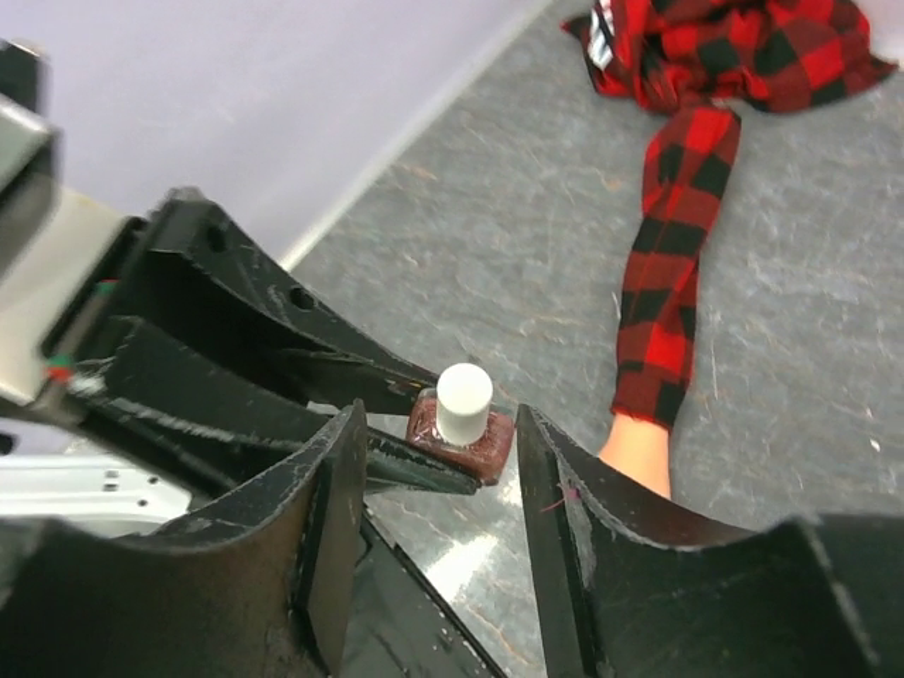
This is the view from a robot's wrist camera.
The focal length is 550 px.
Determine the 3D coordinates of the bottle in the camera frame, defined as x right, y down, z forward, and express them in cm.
(0.2, 2.4, 16.1)
